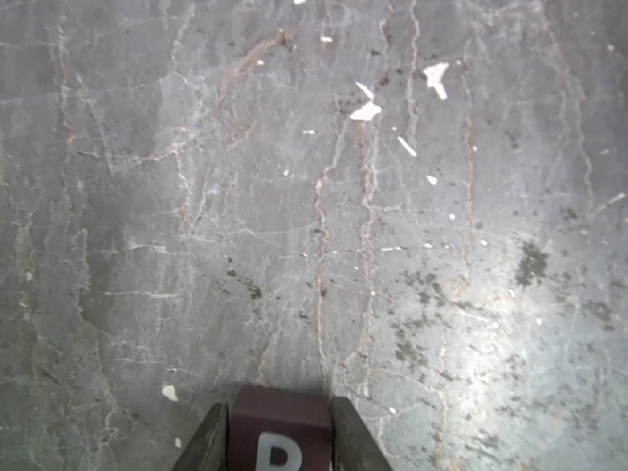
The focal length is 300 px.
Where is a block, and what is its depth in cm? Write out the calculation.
Position in the image: (282, 427)
Edge pixels: (228, 447), (330, 461)
Apparent span = √((330 − 228)² + (461 − 447)²) = 103 px
True span ≈ 2.8 cm
Distance = focal length × true span / apparent span = 300 × 2.8 / 103 = 8.2 cm
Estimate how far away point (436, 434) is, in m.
0.095
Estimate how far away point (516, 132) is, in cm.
9.4
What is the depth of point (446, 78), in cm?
9.5
